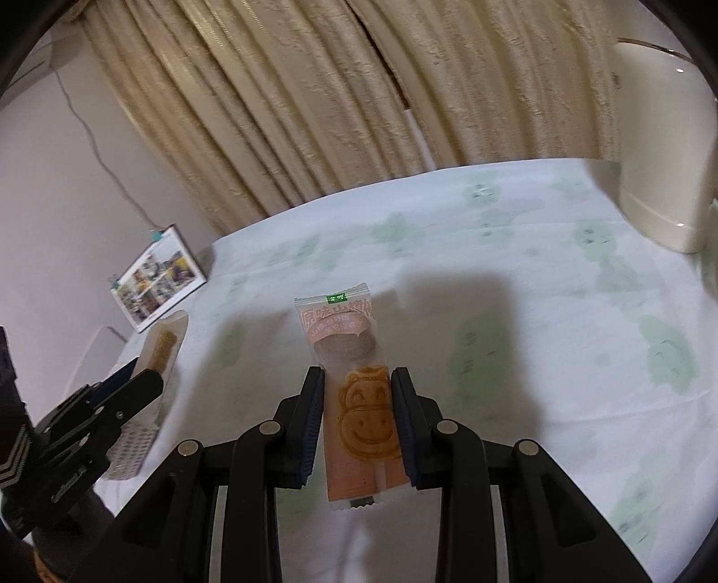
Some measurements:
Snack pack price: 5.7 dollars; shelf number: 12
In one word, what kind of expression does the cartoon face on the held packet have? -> Smiling
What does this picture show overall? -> A black gripper holds a small wrapped snack with a cartoon face above a table covered in a white and green cloth, with curtains behind and a second gripper at the left.
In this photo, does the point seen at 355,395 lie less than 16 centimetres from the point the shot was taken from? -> yes
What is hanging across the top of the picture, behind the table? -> Beige curtains
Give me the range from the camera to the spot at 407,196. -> 32.9 centimetres
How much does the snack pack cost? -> 5.7 dollars
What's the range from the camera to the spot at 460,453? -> 6.4 centimetres
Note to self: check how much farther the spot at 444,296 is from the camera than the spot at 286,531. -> 7.9 centimetres
